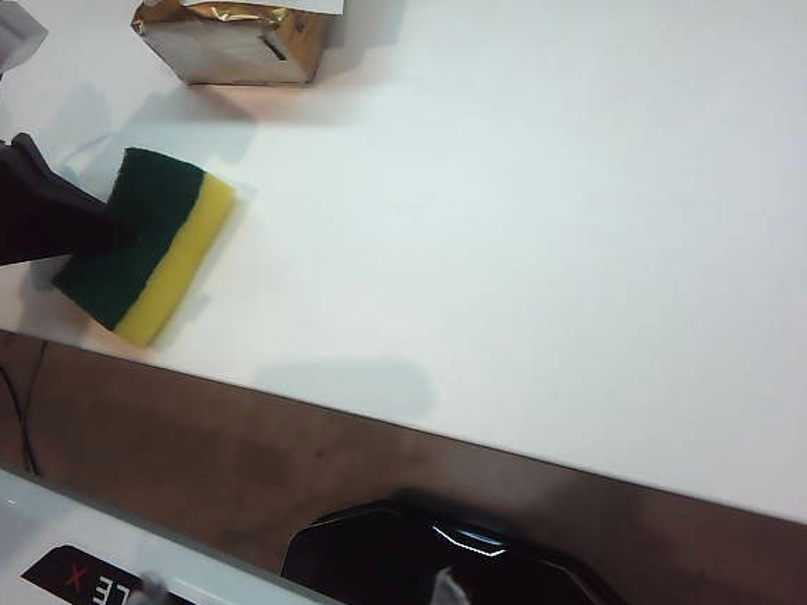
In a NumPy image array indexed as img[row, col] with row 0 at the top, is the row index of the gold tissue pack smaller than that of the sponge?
Yes.
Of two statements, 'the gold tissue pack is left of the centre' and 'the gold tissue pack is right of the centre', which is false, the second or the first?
The second.
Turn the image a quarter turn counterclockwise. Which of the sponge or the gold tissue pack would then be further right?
The sponge.
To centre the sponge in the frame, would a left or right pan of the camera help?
Left.
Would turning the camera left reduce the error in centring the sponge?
Yes.
